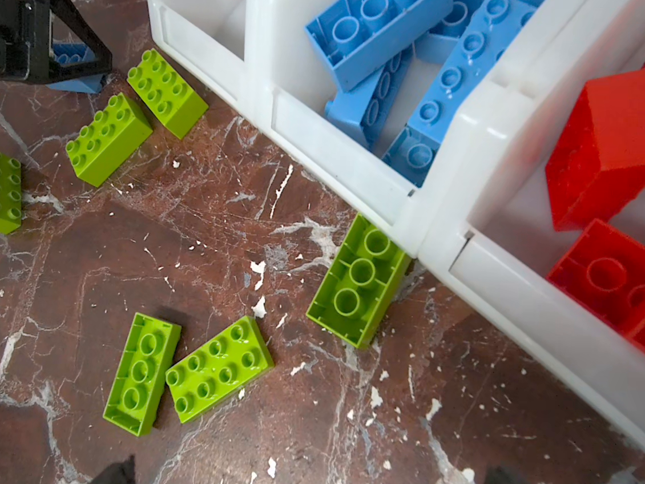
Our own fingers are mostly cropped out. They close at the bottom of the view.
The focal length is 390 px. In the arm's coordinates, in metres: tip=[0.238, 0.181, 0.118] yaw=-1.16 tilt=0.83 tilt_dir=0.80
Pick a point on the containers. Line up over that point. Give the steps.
Containers: at (333, 148)
Going straight down, the gripper lands at: (383, 431)
Error right in the picture ~ -0.008 m
Error up in the picture ~ 0.126 m
Picture right, in the arm's axes = (cos(yaw), sin(yaw)) = (cos(-1.16), sin(-1.16)) = (0.399, -0.917)
Picture up, in the arm's axes = (-sin(yaw), cos(yaw)) = (0.917, 0.399)
Move = error right * picture right + error up * picture up = -0.008 * (0.399, -0.917) + 0.126 * (0.917, 0.399) = (0.112, 0.058) m
New position = tip + move = (0.238, 0.181) + (0.112, 0.058) = (0.350, 0.239) m
Distance to move = sqrt(0.112**2 + 0.058**2) = 0.126 m
Already lined up (within 0.02 m)? 0.126 >= 0.02, so no
